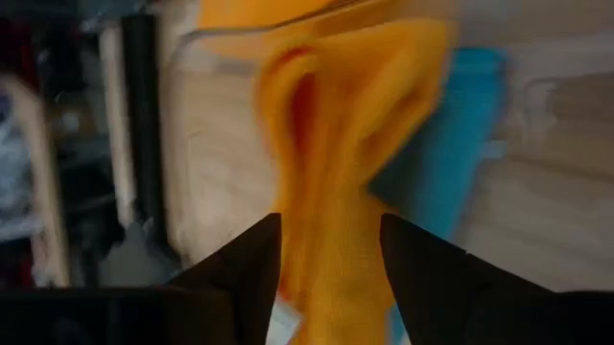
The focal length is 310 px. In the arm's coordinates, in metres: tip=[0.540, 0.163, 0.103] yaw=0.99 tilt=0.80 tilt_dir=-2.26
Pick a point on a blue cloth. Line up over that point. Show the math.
Blue cloth: pixel (451, 144)
Spot straight below the gripper: (348, 223)
Gap right in the picture ≈ 0.005 m
Gap up in the picture ≈ 0.020 m
Picture right, in the arm's axes = (cos(yaw), sin(yaw)) = (cos(0.99), sin(0.99)) = (0.549, 0.836)
Picture up, in the arm's axes = (-sin(yaw), cos(yaw)) = (-0.836, 0.549)
Move = gap right × picture right + gap up × picture up = 0.005 × (0.549, 0.836) + 0.020 × (-0.836, 0.549) = (-0.014, 0.015) m
Goal = tip + move = (0.540, 0.163) + (-0.014, 0.015) = (0.526, 0.178) m
Length of the move = √((-0.014)² + 0.015²) = 0.021 m
Lined up before moving (within 0.02 m)? 0.021 ≥ 0.02, so no
